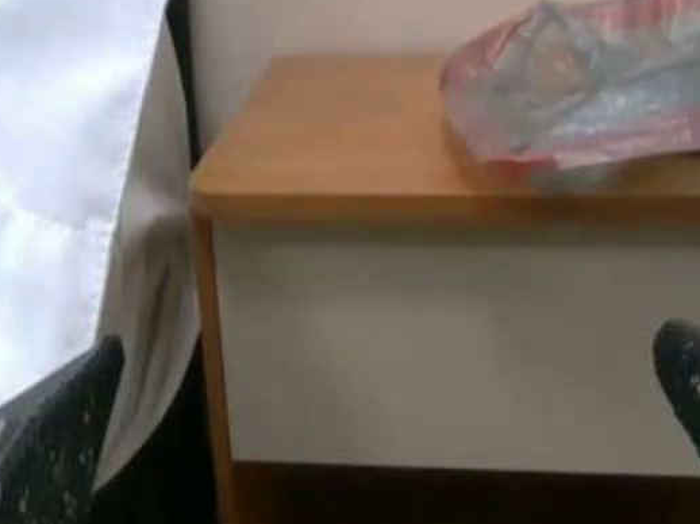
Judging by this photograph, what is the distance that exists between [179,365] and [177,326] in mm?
26

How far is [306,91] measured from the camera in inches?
23.80

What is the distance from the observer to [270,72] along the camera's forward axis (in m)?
0.674

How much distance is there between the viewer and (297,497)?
0.776m

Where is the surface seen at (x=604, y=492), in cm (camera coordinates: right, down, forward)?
(30.0, 20.5, 77.8)

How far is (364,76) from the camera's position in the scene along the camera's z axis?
64.4 centimetres

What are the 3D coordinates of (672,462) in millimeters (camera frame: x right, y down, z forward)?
(227, 106, 464)

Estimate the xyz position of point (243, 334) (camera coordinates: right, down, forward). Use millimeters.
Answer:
(-74, 39, 463)

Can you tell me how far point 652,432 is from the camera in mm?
459

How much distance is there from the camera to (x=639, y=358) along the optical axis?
1.455 ft

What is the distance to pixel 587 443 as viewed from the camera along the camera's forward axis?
46.6cm

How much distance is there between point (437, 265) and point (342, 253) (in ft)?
0.204

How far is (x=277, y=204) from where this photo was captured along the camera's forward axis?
416 mm

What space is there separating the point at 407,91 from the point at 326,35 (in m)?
0.164

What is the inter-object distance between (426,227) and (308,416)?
5.43 inches

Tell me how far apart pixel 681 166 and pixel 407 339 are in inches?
7.61

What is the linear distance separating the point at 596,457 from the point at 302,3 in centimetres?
45.5

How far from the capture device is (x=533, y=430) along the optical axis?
466mm
